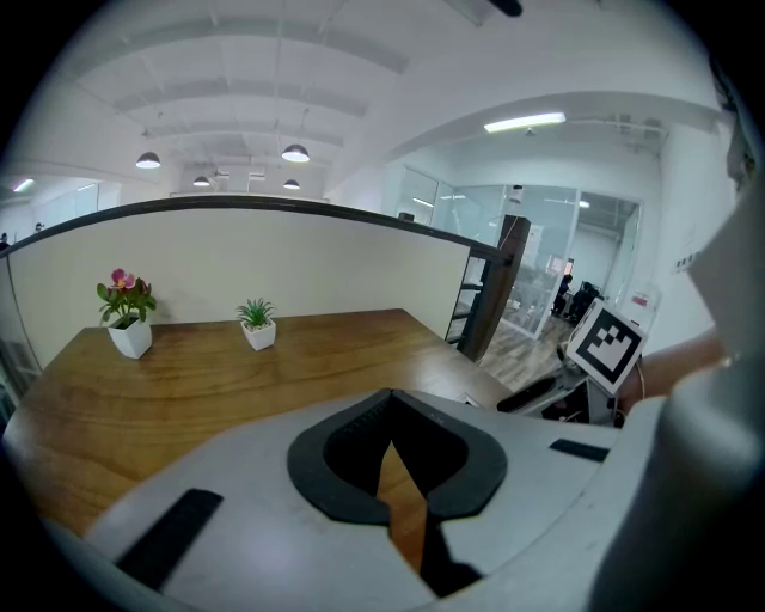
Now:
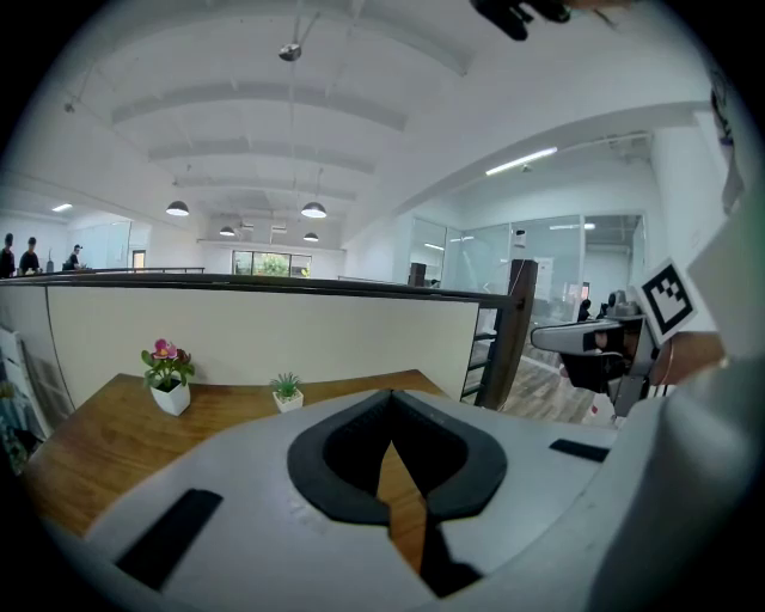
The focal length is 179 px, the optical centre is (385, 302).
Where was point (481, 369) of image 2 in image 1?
[463, 320]
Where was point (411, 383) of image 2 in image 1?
[397, 322]
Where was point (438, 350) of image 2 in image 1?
[424, 291]
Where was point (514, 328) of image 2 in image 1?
[500, 283]
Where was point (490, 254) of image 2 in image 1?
[480, 215]
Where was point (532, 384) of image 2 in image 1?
[508, 344]
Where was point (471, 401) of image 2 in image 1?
[451, 352]
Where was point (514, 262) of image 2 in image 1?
[507, 217]
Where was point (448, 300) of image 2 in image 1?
[439, 238]
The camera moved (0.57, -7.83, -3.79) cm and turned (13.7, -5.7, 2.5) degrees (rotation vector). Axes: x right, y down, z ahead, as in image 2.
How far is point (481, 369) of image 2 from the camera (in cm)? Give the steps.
Same point in image 1: (463, 320)
Lens distortion: too large to triangulate
Depth ≈ 102.1 cm
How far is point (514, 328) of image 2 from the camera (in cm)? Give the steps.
Same point in image 1: (500, 283)
Lens distortion: too large to triangulate
Depth ≈ 104.0 cm
